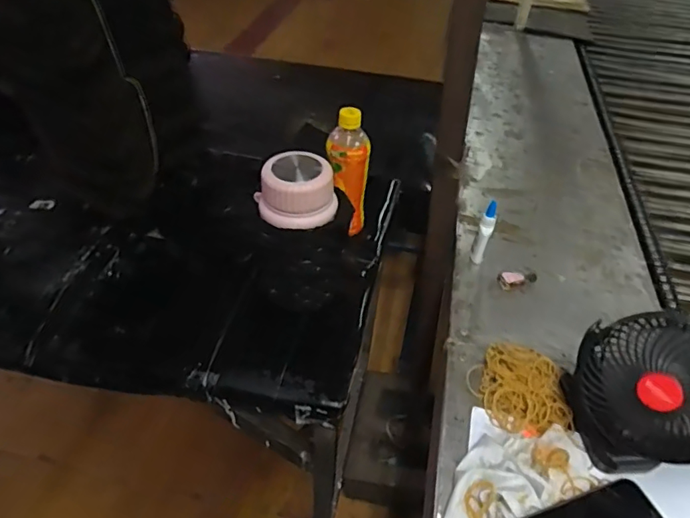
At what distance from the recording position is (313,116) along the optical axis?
1315 millimetres

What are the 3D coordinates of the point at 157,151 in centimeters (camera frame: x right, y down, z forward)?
(-31.4, -18.0, 85.7)

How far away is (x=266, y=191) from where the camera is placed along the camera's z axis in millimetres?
597

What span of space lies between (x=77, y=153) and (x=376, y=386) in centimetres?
86.2

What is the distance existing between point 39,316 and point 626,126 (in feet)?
6.950

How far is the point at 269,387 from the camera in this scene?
2.007 feet

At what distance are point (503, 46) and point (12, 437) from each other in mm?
1596

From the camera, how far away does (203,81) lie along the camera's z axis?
3.674ft

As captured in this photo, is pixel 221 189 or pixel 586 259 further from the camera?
pixel 221 189

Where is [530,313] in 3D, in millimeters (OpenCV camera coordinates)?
(264, 77, 704)

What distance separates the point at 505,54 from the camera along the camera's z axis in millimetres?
1313

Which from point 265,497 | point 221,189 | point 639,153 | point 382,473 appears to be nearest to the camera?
point 221,189

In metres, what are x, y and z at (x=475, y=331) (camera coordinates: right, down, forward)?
(0.176, 0.098, 0.674)

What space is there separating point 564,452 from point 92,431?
1.178 m

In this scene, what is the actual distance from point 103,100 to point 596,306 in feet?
2.504

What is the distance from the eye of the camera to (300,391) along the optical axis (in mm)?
609

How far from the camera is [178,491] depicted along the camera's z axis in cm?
121.8

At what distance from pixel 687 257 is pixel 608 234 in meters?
1.177

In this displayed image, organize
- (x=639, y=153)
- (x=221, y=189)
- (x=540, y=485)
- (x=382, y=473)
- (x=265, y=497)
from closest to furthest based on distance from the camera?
(x=540, y=485), (x=221, y=189), (x=382, y=473), (x=265, y=497), (x=639, y=153)

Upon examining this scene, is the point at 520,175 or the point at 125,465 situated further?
the point at 125,465

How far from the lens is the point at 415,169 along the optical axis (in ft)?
3.364

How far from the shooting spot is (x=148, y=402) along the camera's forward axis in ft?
4.374

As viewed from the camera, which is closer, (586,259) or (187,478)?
(586,259)
